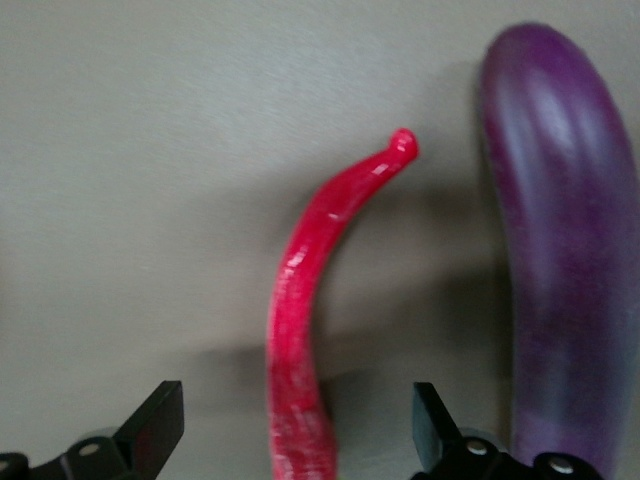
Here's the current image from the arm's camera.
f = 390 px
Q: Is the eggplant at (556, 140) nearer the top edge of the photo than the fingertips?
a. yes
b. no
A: a
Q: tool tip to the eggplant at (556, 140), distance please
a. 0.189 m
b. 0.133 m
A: b
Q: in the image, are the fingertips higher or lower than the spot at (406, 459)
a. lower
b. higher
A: b
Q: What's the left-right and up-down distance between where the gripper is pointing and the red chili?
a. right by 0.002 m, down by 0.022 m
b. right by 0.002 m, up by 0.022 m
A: a
